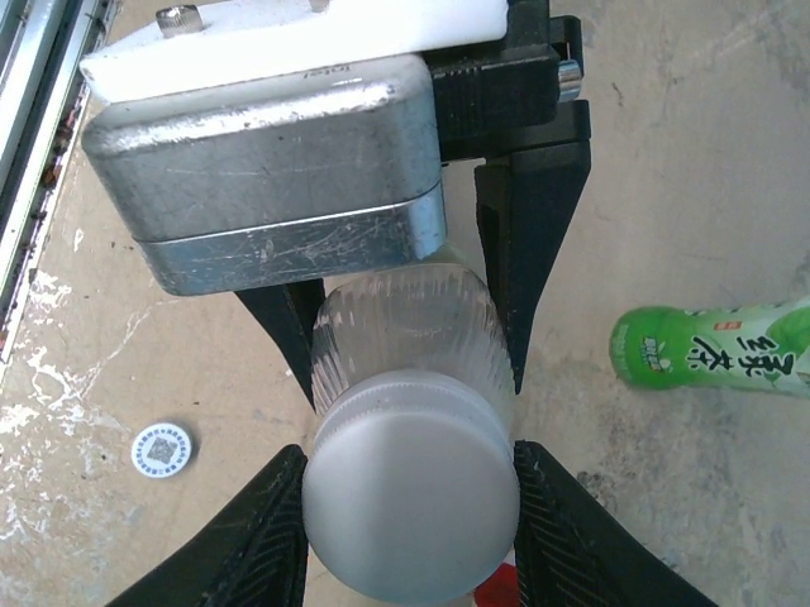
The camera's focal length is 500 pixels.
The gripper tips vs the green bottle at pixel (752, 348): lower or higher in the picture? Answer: Lower.
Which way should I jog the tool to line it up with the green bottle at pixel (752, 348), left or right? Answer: Right.
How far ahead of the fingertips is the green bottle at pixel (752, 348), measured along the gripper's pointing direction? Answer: ~189 millimetres.
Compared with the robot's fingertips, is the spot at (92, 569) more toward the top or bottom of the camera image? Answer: Bottom.
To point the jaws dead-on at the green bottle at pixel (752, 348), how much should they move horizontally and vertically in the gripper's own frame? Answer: 211 millimetres right, 94 millimetres down.
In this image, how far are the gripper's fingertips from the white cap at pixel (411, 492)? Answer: ~15 millimetres.
